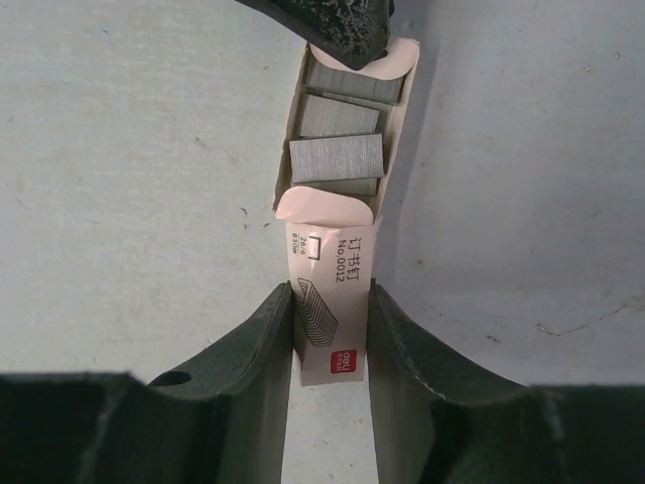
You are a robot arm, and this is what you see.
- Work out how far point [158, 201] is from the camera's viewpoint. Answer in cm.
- around 14.6 centimeters
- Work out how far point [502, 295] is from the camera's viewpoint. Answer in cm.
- around 15.1 centimeters
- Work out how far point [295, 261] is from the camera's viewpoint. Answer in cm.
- around 13.1 centimeters
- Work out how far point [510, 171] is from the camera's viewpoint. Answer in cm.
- around 13.6 centimeters
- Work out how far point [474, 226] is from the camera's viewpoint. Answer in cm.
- around 14.3 centimeters
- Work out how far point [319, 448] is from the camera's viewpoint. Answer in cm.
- around 18.2 centimeters
